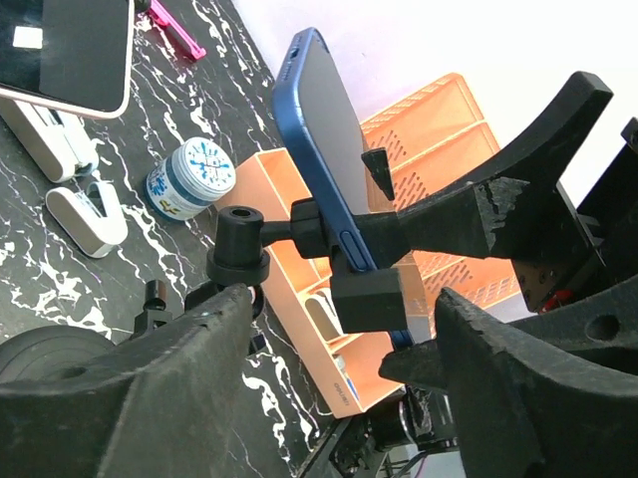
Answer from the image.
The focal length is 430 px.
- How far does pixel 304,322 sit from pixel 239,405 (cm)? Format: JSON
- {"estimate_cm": 12.1}
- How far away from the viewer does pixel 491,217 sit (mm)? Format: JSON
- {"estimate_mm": 208}
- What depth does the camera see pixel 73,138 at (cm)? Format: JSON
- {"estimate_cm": 38.9}
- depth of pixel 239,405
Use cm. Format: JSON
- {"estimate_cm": 43.9}
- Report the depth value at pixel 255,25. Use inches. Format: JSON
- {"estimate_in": 30.8}
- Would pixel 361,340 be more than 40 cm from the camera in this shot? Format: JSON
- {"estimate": true}
